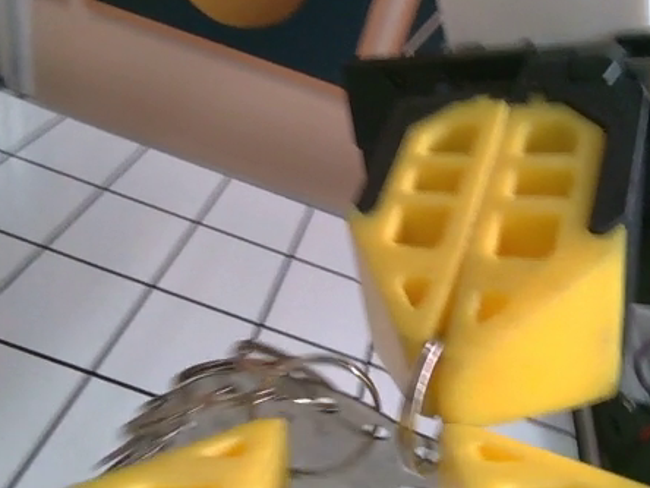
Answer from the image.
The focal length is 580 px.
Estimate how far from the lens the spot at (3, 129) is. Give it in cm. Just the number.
61.9
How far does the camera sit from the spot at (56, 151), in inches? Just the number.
24.2
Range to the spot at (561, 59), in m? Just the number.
0.127
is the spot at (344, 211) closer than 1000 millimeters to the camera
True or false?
true
